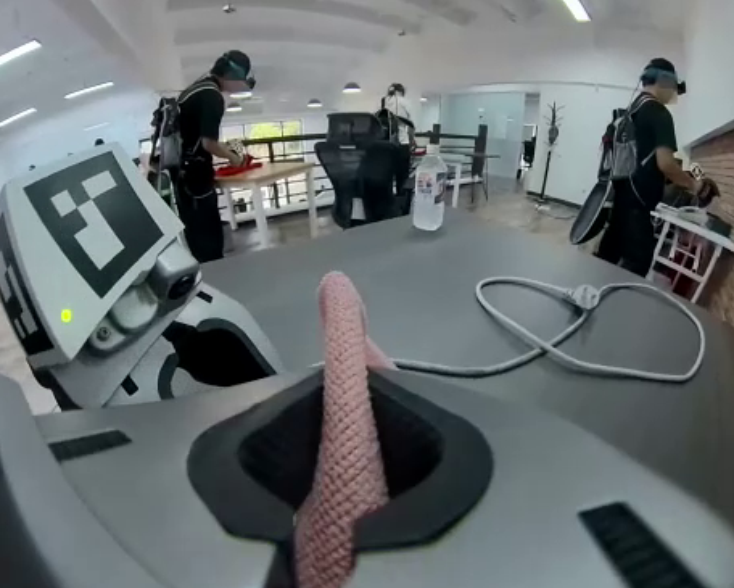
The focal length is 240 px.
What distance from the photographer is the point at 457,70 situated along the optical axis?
11.449ft

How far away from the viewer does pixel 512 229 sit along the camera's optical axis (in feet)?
1.89

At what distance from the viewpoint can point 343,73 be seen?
12.245 feet

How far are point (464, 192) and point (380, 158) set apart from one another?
136.83 inches

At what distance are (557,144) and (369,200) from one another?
419.1 centimetres

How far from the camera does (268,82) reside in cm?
334.0

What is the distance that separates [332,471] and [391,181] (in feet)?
4.80

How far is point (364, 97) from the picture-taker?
4222mm

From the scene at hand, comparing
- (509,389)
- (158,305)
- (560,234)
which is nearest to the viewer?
(158,305)

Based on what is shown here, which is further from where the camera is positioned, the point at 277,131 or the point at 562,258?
the point at 277,131

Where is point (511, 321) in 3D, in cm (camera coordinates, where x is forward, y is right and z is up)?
(29.4, 18.3, -4.0)

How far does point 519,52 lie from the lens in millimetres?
2687

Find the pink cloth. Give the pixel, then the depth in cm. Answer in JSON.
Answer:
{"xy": [346, 384], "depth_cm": 9.1}

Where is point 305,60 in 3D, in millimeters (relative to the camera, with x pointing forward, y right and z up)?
(3284, -1157, 4490)

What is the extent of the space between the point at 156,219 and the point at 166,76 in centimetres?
574.6

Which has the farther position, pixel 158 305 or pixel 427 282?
pixel 427 282

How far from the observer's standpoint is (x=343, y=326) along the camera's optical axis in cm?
10.7

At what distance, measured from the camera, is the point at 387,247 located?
1.614 ft
